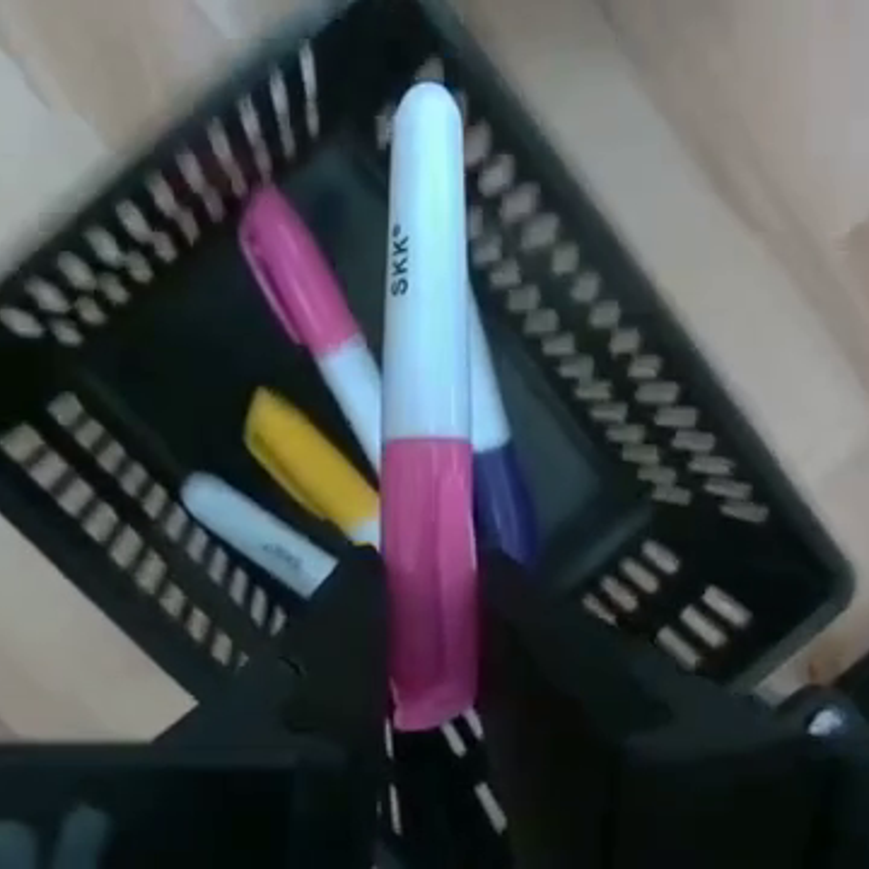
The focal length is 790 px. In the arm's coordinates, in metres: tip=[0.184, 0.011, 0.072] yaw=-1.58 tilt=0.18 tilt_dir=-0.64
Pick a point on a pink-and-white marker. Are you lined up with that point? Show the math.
Pink-and-white marker: pixel (418, 363)
Going straight down, the gripper lands at: (426, 572)
Error right in the image ≈ -0.001 m
Error up in the image ≈ 0.029 m
Image right, in the arm's axes = (cos(yaw), sin(yaw)) = (cos(-1.58), sin(-1.58)) = (-0.009, -1.000)
Image up, in the arm's axes = (-sin(yaw), cos(yaw)) = (1.000, -0.009)
Move = error right · image right + error up · image up = -0.001 · (-0.009, -1.000) + 0.029 · (1.000, -0.009) = (0.029, 0.001) m
Target = tip + move = (0.184, 0.011) + (0.029, 0.001) = (0.213, 0.012) m
Distance to move = √(0.029² + 0.001²) = 0.029 m
Lined up (within 0.02 m)? 0.029 ≥ 0.02, so no
